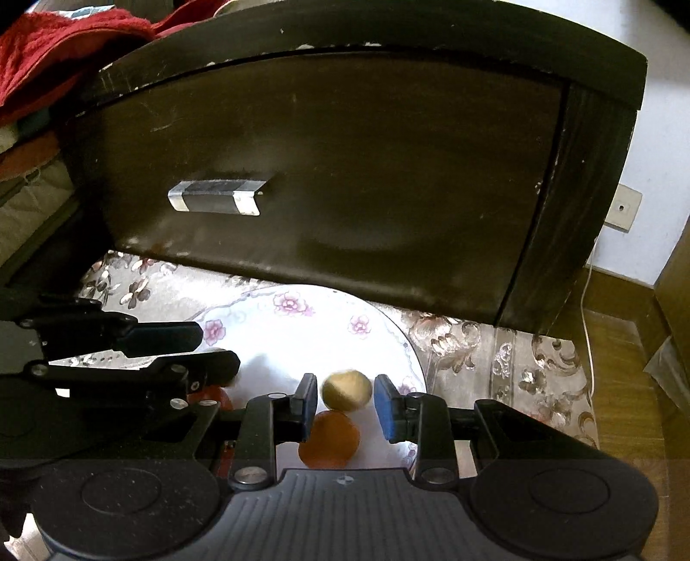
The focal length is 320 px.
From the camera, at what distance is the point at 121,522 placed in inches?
1.32

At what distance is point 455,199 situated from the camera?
17.6cm

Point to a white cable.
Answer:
(584, 305)

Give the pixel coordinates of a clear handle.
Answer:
[217,196]

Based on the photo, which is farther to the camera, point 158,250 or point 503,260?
point 158,250

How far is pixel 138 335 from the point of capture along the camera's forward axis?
14.2 cm

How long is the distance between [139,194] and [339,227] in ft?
0.697

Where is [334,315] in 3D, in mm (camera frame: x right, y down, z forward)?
(-10, 8, 224)

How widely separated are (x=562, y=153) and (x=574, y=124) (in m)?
0.020

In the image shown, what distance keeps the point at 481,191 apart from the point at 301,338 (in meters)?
0.154

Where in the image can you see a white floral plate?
[280,332]

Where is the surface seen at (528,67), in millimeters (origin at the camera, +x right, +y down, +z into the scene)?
(88, -116, 105)

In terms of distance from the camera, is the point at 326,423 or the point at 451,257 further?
the point at 451,257

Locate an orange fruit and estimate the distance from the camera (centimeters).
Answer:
(329, 437), 15.0 centimeters

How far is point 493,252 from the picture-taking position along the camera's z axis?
0.191m

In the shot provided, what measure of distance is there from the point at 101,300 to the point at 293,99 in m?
0.299

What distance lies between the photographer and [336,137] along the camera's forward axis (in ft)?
0.562

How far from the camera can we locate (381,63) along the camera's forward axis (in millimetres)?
131

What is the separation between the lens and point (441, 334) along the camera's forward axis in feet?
0.749

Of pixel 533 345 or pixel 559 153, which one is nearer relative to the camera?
pixel 559 153

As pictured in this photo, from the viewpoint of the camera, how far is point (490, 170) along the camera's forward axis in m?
0.155
